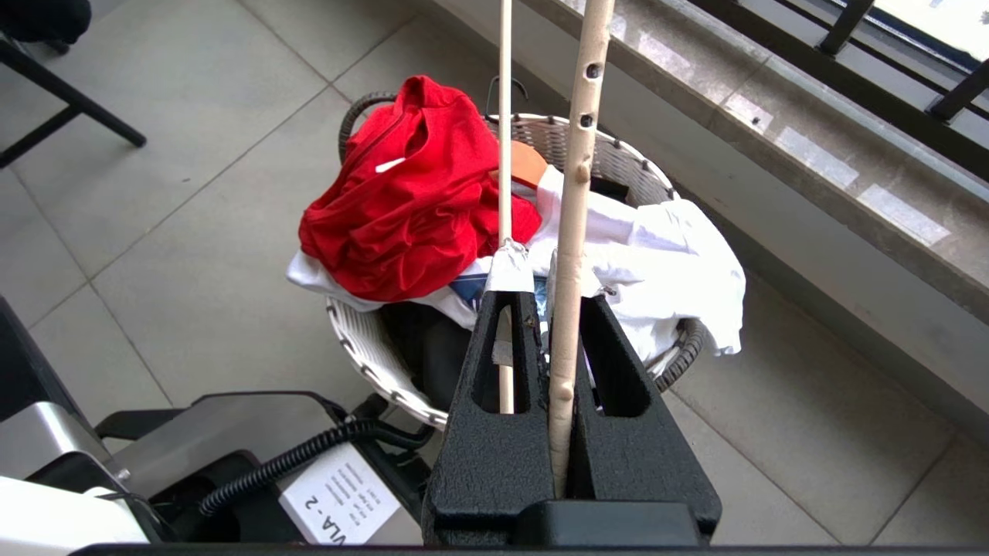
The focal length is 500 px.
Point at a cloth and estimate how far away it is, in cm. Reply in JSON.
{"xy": [399, 226], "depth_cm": 43.5}
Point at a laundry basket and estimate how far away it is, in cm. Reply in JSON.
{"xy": [623, 167], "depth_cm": 54.1}
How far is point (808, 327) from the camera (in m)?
0.764
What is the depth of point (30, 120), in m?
1.112
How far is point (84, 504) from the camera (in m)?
0.316
